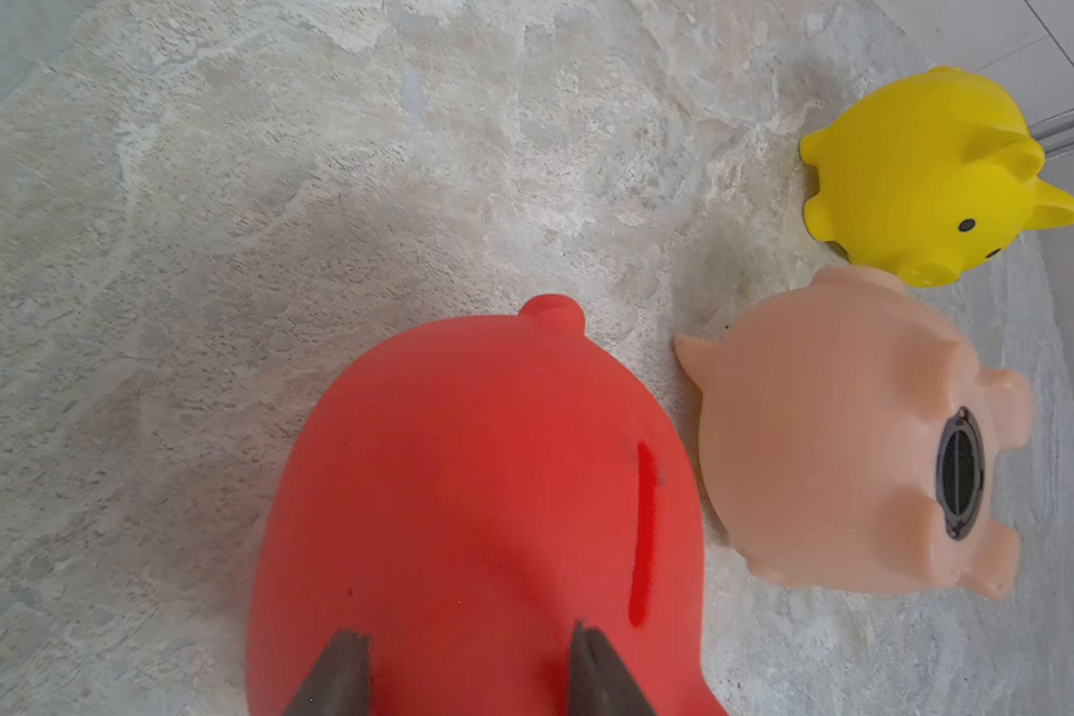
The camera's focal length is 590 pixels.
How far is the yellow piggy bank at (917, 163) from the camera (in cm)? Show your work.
Actual size ≈ 10.8 cm
Edges: (881, 89), (969, 268)
Size in pixels = √((969 - 881)² + (268 - 89)²) = 199 px
Distance from the camera = focal length × actual size / size in pixels = 590 × 10.8 / 199 = 32.0 cm
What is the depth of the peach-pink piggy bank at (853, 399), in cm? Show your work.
Actual size ≈ 11.4 cm
Edges: (845, 589), (859, 267)
Size in pixels = √((859 - 845)² + (589 - 267)²) = 322 px
Distance from the camera = focal length × actual size / size in pixels = 590 × 11.4 / 322 = 20.9 cm
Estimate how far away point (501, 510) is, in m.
0.100
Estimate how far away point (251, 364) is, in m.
0.173
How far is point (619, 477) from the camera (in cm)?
11.3
